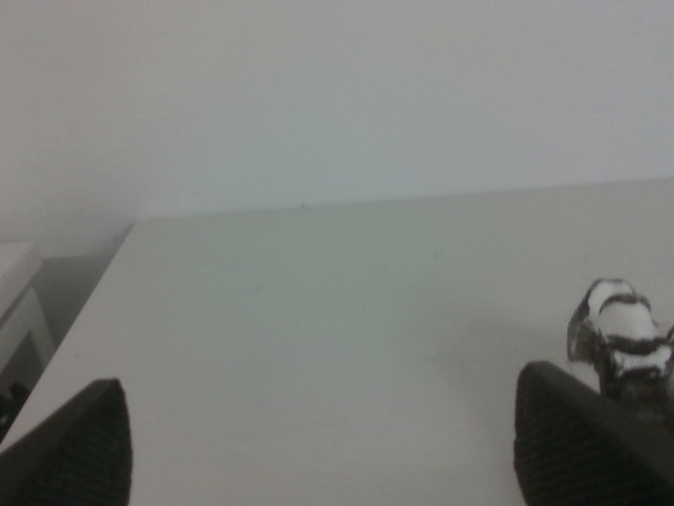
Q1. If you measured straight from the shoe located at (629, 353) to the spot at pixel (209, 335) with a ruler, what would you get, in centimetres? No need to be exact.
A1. 29 cm

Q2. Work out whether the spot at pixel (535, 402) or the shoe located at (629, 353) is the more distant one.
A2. the shoe located at (629, 353)

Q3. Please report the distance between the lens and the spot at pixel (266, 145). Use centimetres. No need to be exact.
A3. 64 cm

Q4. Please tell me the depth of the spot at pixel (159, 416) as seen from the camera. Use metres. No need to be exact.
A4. 0.39 m

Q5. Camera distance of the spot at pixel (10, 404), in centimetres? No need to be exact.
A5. 50 cm

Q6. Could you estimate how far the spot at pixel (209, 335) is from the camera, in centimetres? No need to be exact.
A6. 47 cm

